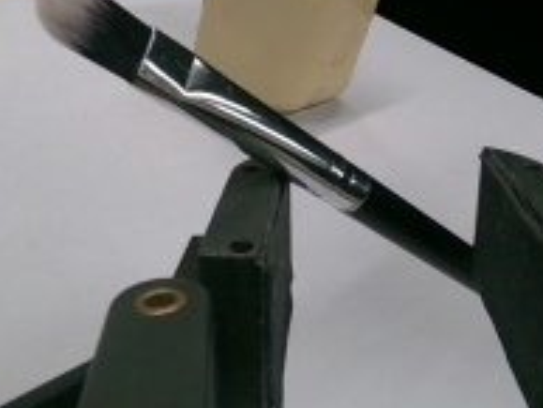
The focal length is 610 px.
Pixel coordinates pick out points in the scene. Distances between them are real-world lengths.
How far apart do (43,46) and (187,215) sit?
0.163 metres

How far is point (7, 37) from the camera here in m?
0.354

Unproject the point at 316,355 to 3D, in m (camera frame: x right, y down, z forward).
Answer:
(0.016, 0.053, 0.219)

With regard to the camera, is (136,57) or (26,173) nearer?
(136,57)

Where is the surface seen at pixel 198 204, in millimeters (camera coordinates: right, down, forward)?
(-31, 0, 273)

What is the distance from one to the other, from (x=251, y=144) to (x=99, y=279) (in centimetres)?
16.1

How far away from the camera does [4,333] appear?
198mm

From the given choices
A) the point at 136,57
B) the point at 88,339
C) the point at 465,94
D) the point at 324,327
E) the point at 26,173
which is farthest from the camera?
the point at 465,94

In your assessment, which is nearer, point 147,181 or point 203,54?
point 147,181

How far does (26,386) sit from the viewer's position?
0.186 meters

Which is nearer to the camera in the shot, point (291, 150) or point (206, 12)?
point (291, 150)

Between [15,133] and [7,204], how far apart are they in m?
0.051

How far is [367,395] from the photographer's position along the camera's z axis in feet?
0.686

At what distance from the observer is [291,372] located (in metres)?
0.210

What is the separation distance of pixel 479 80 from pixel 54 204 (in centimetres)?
37.7

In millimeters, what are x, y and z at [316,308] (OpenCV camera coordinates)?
(18, 40, 237)

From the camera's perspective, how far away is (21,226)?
0.237m

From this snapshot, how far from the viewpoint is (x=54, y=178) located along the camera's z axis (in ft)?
0.866

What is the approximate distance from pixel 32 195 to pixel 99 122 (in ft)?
0.217

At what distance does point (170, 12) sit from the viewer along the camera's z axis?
44.6 centimetres

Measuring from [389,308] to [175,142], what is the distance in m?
0.135

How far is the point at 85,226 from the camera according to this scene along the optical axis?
0.245 metres

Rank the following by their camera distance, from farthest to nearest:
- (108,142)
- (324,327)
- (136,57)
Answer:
1. (108,142)
2. (324,327)
3. (136,57)
